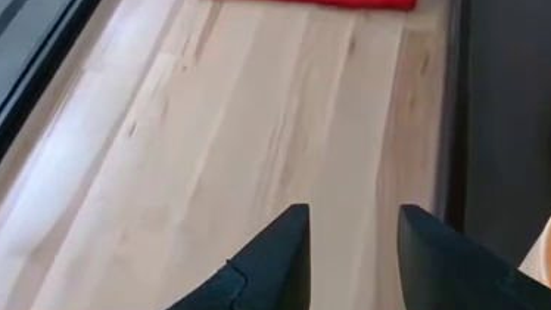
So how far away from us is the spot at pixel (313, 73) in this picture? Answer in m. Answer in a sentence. The camera sees the spot at pixel (313, 73) at a depth of 0.410 meters.
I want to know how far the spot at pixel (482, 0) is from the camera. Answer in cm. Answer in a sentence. The spot at pixel (482, 0) is at a depth of 41.3 centimeters.
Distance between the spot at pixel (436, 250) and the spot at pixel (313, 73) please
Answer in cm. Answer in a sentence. Measured in 3D, the distance from the spot at pixel (436, 250) to the spot at pixel (313, 73) is 34.2 centimeters.
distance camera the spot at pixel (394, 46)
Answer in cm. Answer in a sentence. The z-distance from the camera to the spot at pixel (394, 46) is 40.7 centimeters.
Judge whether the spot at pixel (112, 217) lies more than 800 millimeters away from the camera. no
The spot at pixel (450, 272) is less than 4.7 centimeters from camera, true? no
